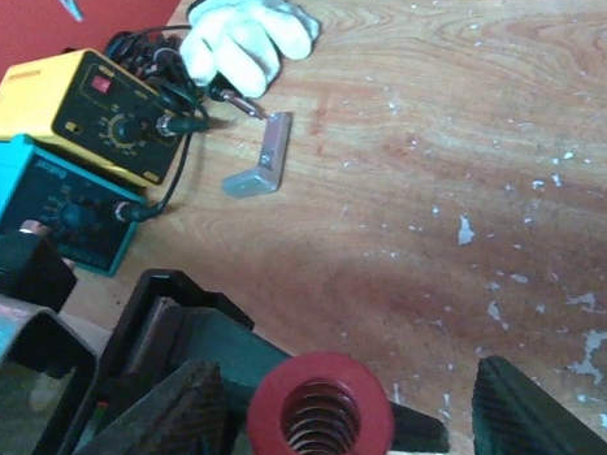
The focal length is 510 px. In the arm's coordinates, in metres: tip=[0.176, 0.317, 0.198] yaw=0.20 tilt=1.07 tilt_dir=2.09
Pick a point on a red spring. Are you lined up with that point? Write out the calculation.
Red spring: at (320, 421)
Where the gripper would land if it went straight down: (375, 391)
Gap right in the picture ~ -0.017 m
Gap up in the picture ~ -0.005 m
Picture right, in the arm's axes = (cos(yaw), sin(yaw)) = (cos(0.20), sin(0.20)) = (0.980, 0.199)
Picture up, in the arm's axes = (-sin(yaw), cos(yaw)) = (-0.199, 0.980)
Move = gap right * picture right + gap up * picture up = -0.017 * (0.980, 0.199) + (-0.005) * (-0.199, 0.980) = (-0.016, -0.008) m
Goal = tip + move = (0.176, 0.317) + (-0.016, -0.008) = (0.160, 0.309) m
Distance to move = sqrt((-0.016)**2 + (-0.008)**2) = 0.018 m
Lined up (within 0.02 m)? 0.018 < 0.02, so yes
